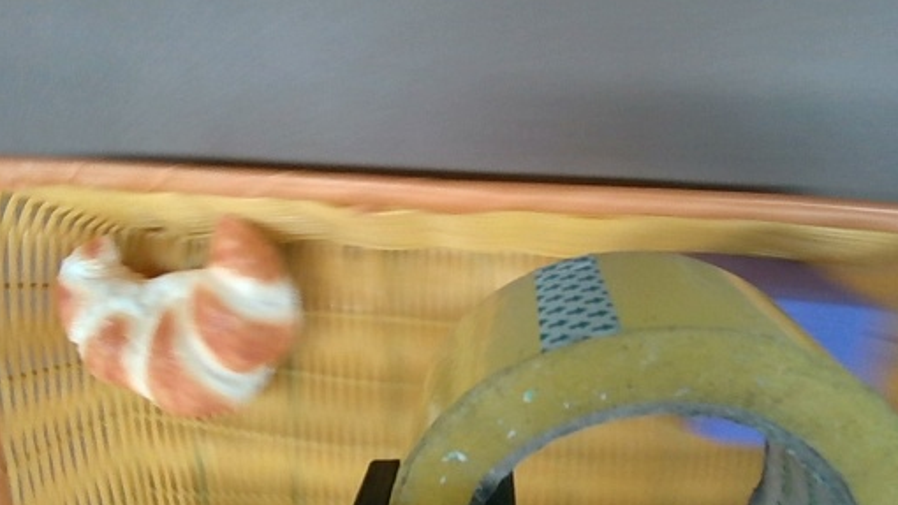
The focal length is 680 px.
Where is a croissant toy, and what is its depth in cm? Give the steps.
Pixel: (185, 317)
Endpoints: (69, 339), (299, 305)
Size in pixels = sqrt((299 - 69)**2 + (339 - 305)**2) = 232 px
Actual size ~ 9.7 cm
Depth = focal length * actual size / size in pixels = 680 * 9.7 / 232 = 28.4 cm
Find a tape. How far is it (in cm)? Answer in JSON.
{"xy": [687, 370], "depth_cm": 11.9}
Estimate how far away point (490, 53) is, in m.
0.287
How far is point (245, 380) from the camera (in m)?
0.282
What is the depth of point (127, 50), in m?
0.288
